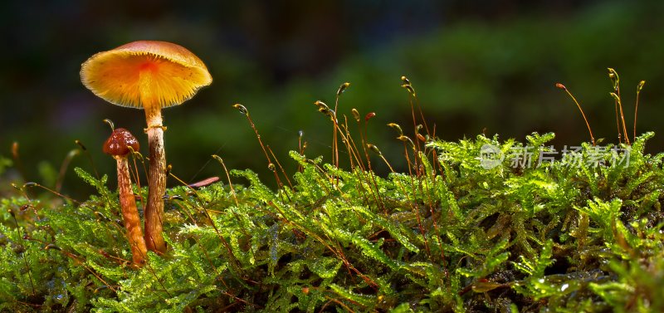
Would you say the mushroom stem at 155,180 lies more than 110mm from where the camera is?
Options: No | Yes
Yes
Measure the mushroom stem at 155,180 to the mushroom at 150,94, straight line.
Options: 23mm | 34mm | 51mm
23mm
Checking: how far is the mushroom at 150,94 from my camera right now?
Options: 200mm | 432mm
200mm
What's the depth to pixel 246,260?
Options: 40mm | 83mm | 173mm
173mm
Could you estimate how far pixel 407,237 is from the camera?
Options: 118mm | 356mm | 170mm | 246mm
170mm
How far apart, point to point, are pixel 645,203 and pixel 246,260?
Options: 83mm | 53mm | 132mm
83mm
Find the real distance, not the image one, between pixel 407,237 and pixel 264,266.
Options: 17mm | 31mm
31mm
